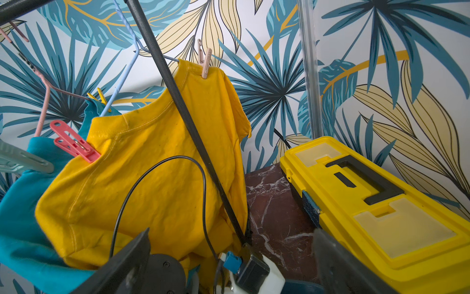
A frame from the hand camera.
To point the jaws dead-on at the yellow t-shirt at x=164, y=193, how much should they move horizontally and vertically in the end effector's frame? 4.2 inches to the left and 3.6 inches down.
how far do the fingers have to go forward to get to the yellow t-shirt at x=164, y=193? 5.3 inches.
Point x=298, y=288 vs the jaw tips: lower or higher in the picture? Lower.
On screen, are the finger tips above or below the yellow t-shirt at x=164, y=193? Below.
